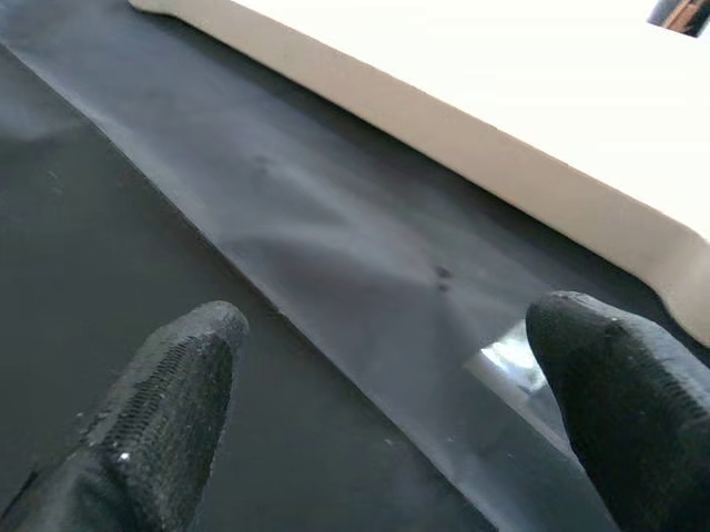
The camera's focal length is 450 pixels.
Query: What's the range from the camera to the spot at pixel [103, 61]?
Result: 0.345 m
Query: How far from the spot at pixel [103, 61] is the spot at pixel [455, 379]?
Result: 0.353 m
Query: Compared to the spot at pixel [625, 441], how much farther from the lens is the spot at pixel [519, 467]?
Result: 0.095 m
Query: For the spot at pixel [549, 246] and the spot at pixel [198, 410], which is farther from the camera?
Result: the spot at pixel [549, 246]
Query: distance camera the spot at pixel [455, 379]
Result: 0.186 m
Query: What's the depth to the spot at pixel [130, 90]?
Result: 0.321 m
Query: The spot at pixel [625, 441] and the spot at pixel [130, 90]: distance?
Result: 0.360 m
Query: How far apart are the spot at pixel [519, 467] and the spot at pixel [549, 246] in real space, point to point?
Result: 0.127 m
